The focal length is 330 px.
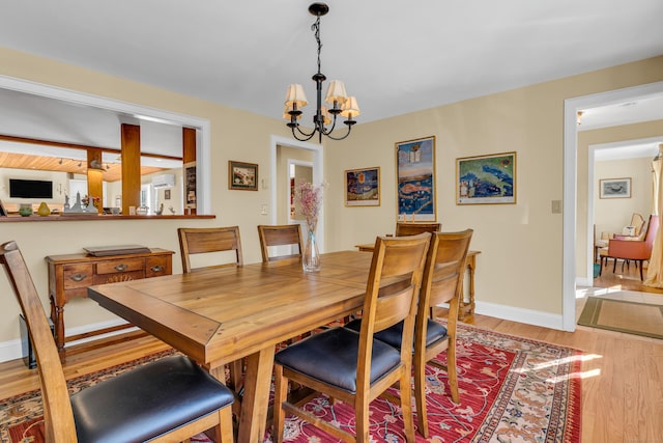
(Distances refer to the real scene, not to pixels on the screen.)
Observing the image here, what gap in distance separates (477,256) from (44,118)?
223 inches

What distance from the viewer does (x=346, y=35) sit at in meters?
2.29

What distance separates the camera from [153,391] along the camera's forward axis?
1.07 meters

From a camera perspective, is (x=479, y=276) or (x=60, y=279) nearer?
(x=60, y=279)

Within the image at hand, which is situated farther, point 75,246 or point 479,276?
point 479,276

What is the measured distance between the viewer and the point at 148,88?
10.3ft

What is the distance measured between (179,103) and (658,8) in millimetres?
3780

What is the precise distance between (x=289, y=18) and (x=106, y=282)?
236cm

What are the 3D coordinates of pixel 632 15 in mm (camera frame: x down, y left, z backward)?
(-1302, -1900, -2080)

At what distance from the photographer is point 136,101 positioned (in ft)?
9.98

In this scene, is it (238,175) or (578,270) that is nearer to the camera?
(238,175)

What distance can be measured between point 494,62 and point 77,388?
3.79 metres

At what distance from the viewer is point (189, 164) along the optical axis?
4.49 meters

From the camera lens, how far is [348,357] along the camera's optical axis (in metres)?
1.36

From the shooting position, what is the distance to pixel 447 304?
3852 mm

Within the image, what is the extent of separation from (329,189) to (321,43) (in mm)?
2676

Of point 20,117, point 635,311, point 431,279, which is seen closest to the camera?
point 431,279

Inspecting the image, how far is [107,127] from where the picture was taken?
15.7ft

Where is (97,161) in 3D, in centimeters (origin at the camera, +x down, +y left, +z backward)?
(-110, 429, -605)

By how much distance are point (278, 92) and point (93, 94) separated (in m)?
1.60

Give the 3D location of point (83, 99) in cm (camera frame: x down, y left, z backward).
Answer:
(-102, 206, -274)

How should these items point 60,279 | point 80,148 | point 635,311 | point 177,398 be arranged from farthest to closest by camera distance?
point 80,148 → point 635,311 → point 60,279 → point 177,398

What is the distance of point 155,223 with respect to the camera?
320cm
